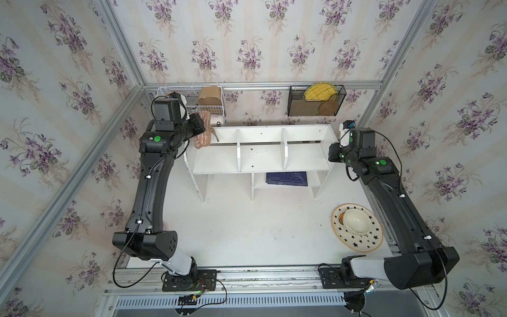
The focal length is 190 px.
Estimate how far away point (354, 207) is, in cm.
92.9
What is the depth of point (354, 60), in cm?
90.9
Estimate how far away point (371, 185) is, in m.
0.508
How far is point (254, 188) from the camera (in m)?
0.876
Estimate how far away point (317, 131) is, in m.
0.812
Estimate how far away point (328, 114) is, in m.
1.028
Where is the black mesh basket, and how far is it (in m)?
(297, 106), 0.972 m
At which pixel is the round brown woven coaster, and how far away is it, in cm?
(329, 108), 99.4 cm
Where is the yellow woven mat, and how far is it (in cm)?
(322, 91), 96.4 cm
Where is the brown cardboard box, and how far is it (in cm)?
(210, 95), 89.0 cm
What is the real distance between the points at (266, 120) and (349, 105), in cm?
47.8
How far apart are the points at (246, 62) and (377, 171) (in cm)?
73.7
